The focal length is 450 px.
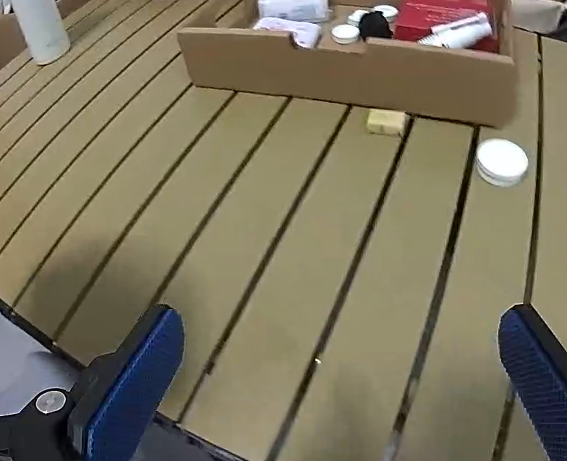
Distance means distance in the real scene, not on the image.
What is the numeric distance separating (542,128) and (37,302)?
0.45 metres

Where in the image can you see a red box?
(439, 14)

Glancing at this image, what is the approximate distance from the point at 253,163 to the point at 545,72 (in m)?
0.32

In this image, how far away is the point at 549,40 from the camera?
1.389 feet

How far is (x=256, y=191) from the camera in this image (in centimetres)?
34.0

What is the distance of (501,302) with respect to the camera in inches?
9.98

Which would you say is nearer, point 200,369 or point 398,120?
point 200,369

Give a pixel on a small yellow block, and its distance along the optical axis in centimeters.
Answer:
(386,123), 35.1 centimeters

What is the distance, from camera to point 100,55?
0.53 m

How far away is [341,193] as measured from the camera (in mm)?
327

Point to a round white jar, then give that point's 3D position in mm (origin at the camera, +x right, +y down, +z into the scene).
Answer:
(502,162), at (163, -49, 302)

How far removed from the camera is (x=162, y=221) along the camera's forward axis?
0.34m

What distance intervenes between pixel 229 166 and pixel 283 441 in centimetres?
21.9

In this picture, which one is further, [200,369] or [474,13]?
[474,13]

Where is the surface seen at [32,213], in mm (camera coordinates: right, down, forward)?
(-233, -10, 364)

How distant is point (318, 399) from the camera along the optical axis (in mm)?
239

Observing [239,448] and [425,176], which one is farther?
[425,176]

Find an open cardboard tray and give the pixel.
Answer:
[349, 76]

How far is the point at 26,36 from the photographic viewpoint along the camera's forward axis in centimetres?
51.6

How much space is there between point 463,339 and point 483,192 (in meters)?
0.12

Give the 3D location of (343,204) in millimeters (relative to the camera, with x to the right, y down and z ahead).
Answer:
(43, -19, 321)
